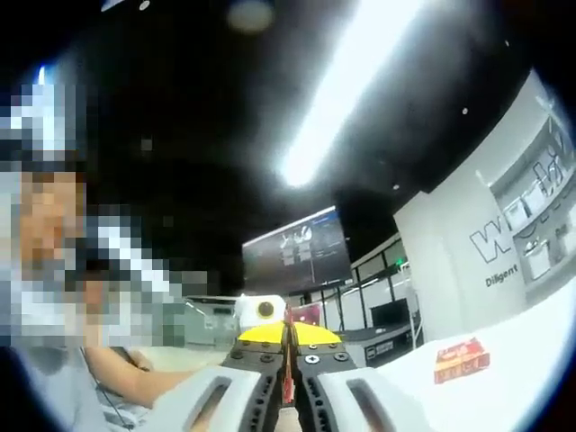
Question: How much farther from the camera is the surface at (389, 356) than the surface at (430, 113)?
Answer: about 45 centimeters

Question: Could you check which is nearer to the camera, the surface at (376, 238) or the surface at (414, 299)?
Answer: the surface at (414, 299)

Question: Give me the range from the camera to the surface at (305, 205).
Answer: about 279 centimeters

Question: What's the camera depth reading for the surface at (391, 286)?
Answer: about 361 centimeters

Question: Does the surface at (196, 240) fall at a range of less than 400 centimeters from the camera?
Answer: yes

